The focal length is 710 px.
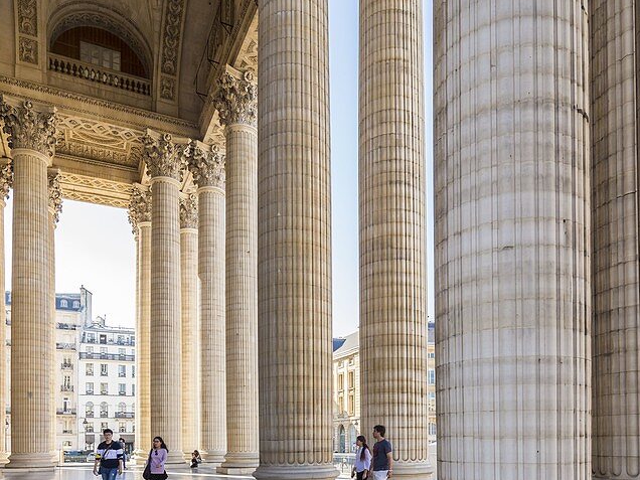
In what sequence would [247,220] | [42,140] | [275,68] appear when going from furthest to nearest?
[42,140] → [247,220] → [275,68]

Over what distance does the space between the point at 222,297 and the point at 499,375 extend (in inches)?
1090

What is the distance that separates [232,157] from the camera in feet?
97.3

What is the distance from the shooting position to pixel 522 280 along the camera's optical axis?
7803mm

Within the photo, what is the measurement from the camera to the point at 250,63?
30742 mm

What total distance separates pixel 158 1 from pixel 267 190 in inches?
892

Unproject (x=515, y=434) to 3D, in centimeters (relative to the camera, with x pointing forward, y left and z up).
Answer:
(752, -210, -208)

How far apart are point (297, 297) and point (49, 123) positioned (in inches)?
903

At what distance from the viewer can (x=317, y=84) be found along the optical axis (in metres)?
16.6

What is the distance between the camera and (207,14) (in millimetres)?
35456

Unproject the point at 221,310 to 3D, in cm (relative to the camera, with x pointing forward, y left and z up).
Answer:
(3402, 466, -337)

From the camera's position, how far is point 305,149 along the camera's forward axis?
639 inches

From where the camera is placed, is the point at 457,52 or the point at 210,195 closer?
the point at 457,52

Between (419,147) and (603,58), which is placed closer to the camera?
(603,58)

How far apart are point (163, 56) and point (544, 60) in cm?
3070

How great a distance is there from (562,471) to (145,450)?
112 feet

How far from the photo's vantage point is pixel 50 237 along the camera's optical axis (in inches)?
1582

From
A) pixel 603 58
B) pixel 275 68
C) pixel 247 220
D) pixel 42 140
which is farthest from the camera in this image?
pixel 42 140

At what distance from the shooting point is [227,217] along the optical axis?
28.7 meters

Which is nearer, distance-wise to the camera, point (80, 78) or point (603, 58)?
point (603, 58)

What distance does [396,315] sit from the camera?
1589 cm

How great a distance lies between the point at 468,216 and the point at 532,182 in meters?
0.84

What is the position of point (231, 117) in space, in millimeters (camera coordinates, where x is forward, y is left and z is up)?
(30263, 3699, 5164)
